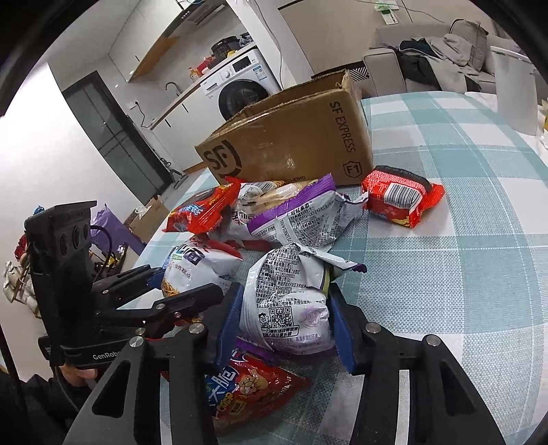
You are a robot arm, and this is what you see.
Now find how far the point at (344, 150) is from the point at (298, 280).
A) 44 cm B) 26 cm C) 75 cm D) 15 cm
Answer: D)
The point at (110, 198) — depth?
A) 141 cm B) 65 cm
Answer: A)
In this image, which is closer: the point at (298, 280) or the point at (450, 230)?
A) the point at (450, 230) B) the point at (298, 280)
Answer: B)
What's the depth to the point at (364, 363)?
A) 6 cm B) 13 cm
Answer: A)
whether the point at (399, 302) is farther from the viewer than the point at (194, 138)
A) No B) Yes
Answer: A)
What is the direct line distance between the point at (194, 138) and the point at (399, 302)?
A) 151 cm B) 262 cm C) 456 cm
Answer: B)
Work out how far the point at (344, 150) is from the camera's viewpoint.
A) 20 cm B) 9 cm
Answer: A)
